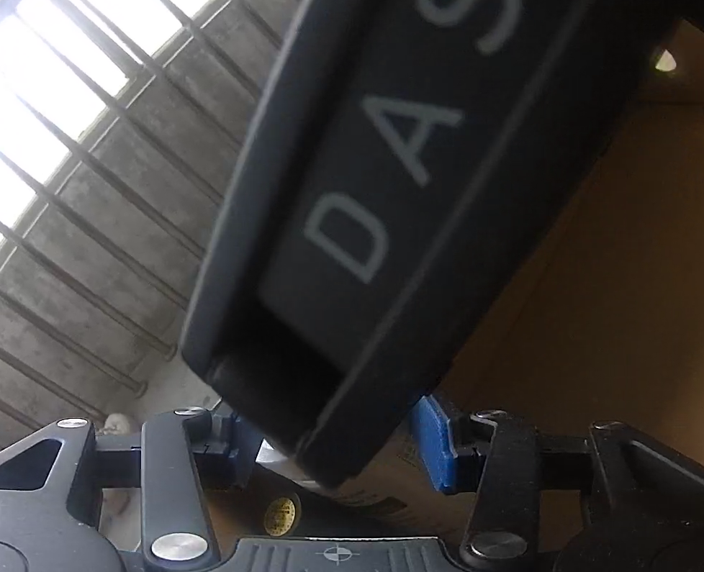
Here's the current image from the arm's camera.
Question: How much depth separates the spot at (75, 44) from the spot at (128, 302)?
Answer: roughly 0.31 m

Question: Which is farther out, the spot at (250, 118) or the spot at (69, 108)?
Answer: the spot at (250, 118)

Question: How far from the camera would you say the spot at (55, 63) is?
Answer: roughly 1.12 m

